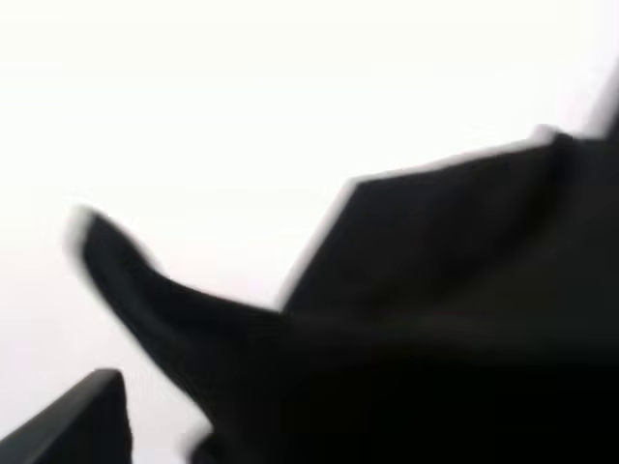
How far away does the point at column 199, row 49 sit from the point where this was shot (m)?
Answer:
0.28 meters
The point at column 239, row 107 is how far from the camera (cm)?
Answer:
26 centimeters
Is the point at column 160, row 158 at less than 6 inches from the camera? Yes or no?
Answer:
No
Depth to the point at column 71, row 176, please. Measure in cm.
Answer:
31 centimeters
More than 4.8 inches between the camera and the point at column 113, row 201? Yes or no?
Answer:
Yes
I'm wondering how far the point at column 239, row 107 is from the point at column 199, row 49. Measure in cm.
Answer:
4 centimeters
